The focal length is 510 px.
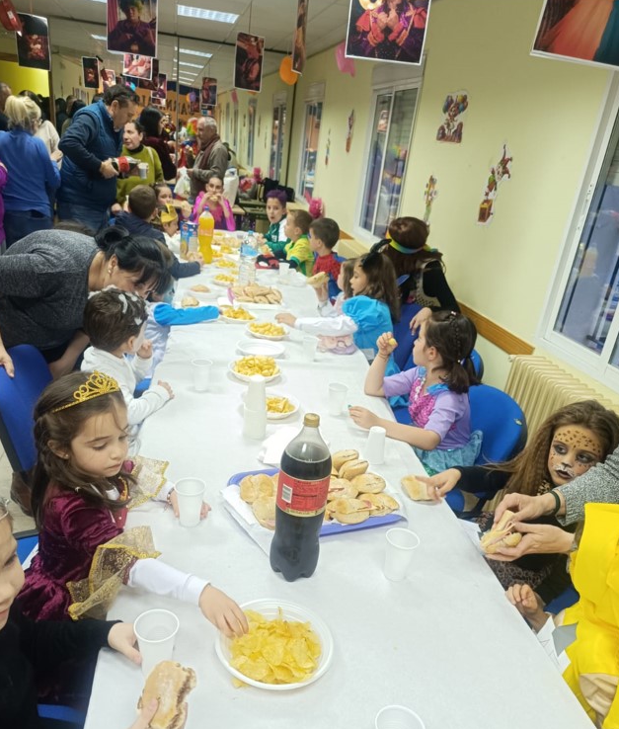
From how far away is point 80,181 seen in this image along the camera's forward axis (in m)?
4.23

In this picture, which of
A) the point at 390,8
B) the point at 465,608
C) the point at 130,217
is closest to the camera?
the point at 465,608

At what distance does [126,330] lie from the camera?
1.98 metres

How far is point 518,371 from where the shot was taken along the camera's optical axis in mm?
3155

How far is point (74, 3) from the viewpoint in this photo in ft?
23.7

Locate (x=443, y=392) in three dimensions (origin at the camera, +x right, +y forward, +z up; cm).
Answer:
(55, 209, -11)

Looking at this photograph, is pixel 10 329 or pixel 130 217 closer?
pixel 10 329

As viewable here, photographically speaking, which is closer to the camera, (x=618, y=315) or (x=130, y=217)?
(x=618, y=315)

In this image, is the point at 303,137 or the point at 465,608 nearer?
the point at 465,608

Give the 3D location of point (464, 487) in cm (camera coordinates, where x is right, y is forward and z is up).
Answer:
(56, 183, -44)

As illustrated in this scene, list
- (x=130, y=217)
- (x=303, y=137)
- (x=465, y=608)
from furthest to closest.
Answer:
(x=303, y=137), (x=130, y=217), (x=465, y=608)

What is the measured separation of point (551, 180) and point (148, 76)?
16.5 feet

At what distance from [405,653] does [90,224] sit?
438 cm

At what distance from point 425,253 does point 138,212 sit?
217 centimetres

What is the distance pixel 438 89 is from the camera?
4642 millimetres

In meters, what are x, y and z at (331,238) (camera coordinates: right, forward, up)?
(0.19, 4.40, 1.08)

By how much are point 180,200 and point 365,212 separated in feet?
7.71

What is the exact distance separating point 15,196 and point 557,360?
178 inches

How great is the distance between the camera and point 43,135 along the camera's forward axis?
6309 millimetres

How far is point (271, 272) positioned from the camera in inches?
168

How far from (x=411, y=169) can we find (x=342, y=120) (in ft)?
8.64

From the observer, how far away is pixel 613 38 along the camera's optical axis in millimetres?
2253

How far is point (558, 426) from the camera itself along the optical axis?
174 cm
